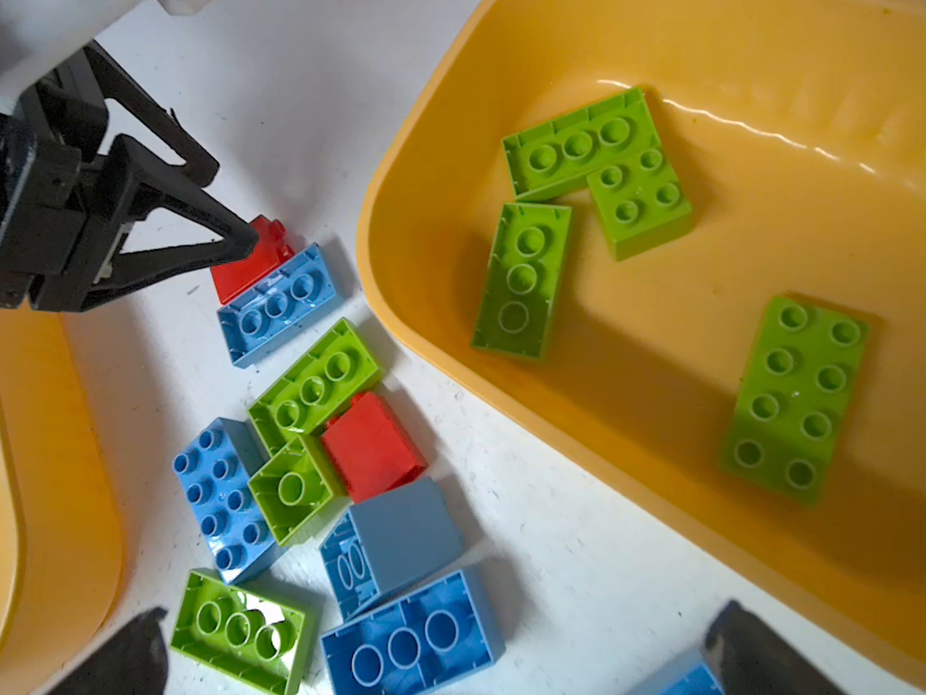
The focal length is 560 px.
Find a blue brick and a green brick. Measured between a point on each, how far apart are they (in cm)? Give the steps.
Blue brick: pixel (394, 539), depth: about 21.1 cm
Green brick: pixel (797, 386), depth: about 19.6 cm
Offset across the image: about 15.3 cm
Depth offset = 21.1 - 19.6 = 1.5 cm
Distance = sqrt(offset across the image^2 + depth offset^2) = sqrt(15.3^2 + 1.5^2) = 15.4 cm
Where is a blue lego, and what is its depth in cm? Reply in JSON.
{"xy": [406, 649], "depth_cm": 21.2}
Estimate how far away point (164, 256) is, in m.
0.235
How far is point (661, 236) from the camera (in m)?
0.225
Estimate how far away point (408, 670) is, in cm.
21.5
